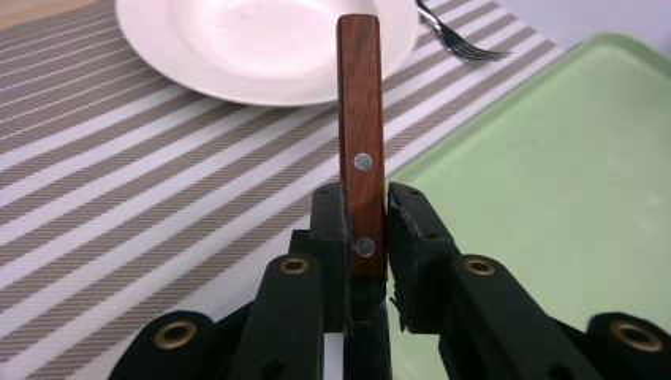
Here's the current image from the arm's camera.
Q: Farther one, the knife at (360, 135) or the point at (282, 19)?
A: the point at (282, 19)
Q: I want the depth gap: how far behind the point at (374, 38) is the point at (214, 303)?
A: 0.071 m
Q: Would you say the point at (79, 114) lies more than 0.54 m from where the camera is? Return a boolean.
A: false
Q: What distance separates the point at (121, 181) from the camera?
A: 0.199 m
Q: How far away does the point at (553, 260) sit from the point where this was shot?
A: 0.204 m
Q: Give the depth of the point at (97, 117) relative to the camera.
A: 0.218 m
Q: How far are the point at (79, 114) and the knife at (360, 135) from each other?
A: 0.212 m
